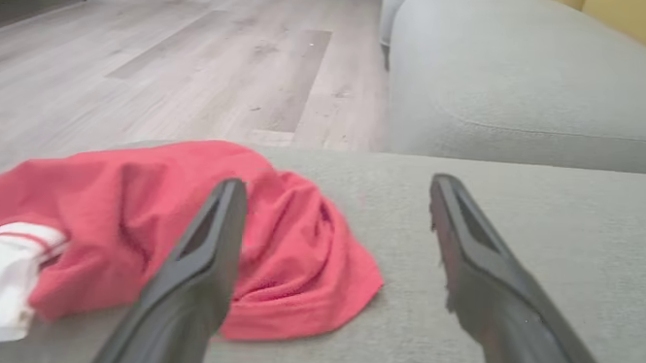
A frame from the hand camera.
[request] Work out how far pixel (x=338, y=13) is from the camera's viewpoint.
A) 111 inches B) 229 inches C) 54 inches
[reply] A)
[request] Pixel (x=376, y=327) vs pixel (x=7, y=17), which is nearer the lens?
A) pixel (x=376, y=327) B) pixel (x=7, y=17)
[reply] A)
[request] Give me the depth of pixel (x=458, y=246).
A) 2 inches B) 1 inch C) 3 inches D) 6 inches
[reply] C)
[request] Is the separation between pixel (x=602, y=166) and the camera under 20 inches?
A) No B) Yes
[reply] A)
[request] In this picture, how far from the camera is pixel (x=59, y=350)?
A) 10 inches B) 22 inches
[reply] A)
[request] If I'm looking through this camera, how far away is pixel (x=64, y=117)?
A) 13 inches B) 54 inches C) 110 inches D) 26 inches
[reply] B)
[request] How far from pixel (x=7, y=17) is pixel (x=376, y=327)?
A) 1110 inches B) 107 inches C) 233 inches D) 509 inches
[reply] B)
